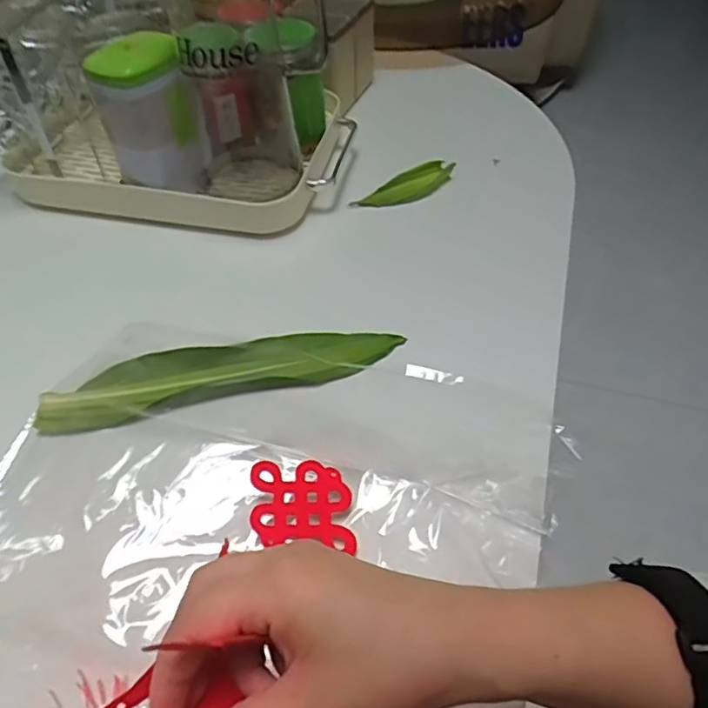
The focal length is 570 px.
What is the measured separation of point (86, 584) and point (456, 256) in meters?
0.54

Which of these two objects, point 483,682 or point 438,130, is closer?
point 483,682

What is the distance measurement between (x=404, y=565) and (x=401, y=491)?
52 mm

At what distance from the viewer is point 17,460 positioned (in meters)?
0.38

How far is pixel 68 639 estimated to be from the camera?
33.1cm

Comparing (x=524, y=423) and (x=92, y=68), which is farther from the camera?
(x=92, y=68)

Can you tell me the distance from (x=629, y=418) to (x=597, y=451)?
2.88 inches

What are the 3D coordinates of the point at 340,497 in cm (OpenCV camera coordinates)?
(-0.9, 9.6, 37.9)

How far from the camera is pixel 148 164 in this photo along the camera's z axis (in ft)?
1.74

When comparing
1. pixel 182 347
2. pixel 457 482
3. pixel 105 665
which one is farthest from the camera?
pixel 182 347

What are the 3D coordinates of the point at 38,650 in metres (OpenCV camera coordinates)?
(-0.182, 0.171, 0.327)

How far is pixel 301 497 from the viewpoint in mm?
377

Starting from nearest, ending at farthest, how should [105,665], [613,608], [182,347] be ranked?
[613,608], [105,665], [182,347]

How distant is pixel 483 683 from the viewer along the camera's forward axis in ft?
0.65

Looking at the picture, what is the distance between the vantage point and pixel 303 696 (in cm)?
19.3

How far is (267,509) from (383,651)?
0.19 meters

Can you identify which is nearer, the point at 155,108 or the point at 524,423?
the point at 524,423

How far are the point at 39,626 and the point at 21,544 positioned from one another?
2.04 inches

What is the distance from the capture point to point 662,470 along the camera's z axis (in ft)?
2.95

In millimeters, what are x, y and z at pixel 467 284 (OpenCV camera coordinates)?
(152, -93, 760)

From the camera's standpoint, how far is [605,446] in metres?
0.92

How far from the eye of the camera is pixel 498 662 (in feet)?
0.65

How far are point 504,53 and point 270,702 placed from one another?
1196 millimetres
